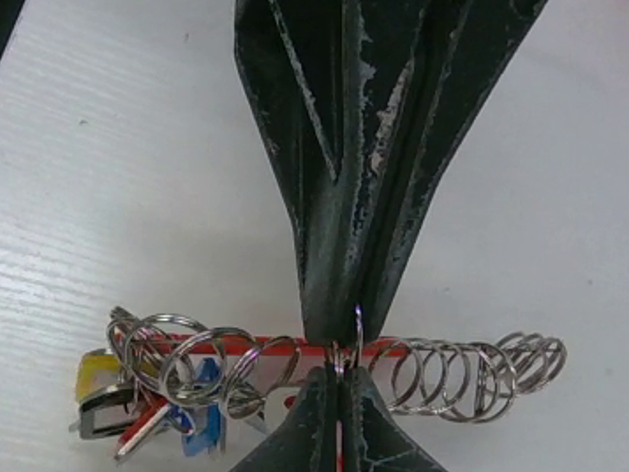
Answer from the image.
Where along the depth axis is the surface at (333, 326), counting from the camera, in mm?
The surface at (333, 326) has a depth from the camera of 142 millimeters.
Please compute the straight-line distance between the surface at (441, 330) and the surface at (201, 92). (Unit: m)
The segment joining the surface at (441, 330) and the surface at (201, 92) has a length of 0.137 meters.
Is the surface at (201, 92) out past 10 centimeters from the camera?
yes
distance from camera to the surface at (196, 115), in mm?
The estimated depth of the surface at (196, 115) from the camera is 279 millimeters.
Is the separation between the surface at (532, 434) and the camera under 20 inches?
yes
